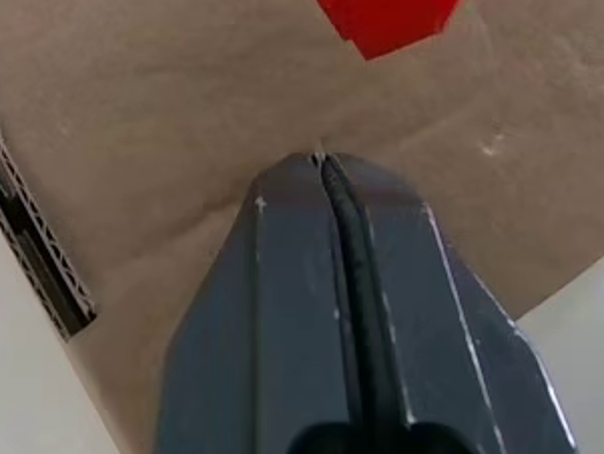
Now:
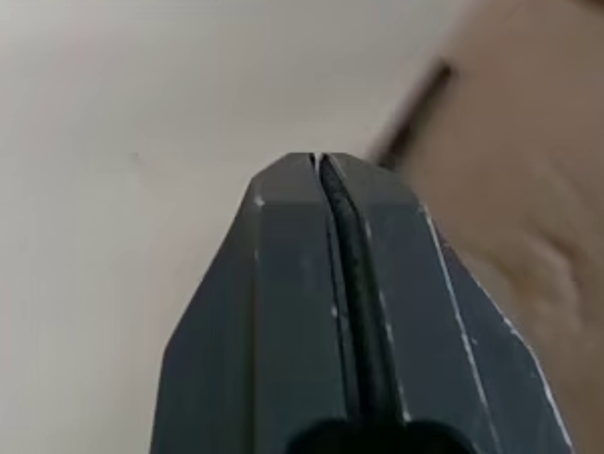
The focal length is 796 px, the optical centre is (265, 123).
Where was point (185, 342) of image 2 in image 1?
on the gripper
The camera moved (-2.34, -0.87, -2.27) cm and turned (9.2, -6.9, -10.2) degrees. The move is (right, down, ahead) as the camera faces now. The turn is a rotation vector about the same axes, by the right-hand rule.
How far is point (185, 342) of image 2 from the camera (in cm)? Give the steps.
Match in image 1: it moves with the camera, so can't triangulate
Estimated depth ≈ 6.3 cm
